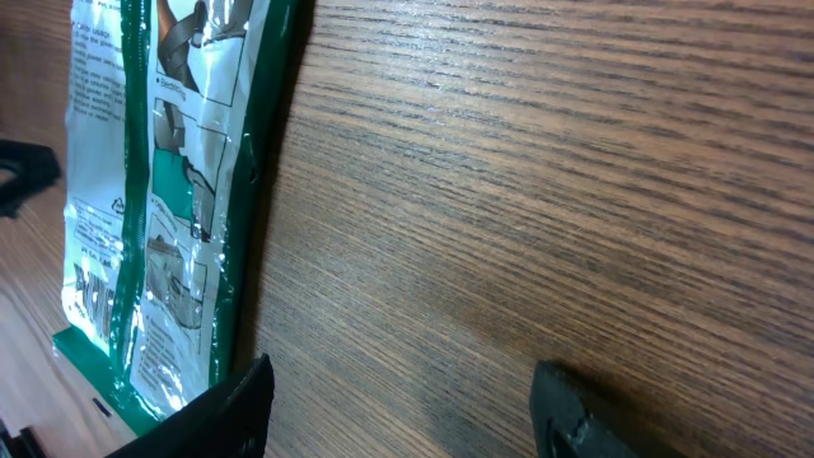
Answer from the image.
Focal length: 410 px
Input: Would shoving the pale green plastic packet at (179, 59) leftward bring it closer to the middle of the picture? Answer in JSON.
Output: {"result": "no"}
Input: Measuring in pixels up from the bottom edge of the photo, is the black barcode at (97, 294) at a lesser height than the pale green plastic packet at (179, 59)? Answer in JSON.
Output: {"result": "yes"}
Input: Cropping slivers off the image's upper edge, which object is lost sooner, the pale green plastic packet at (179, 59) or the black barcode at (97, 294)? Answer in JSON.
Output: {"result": "the pale green plastic packet"}
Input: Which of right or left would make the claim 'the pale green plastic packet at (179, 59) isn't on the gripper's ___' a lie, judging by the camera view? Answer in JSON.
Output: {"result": "left"}
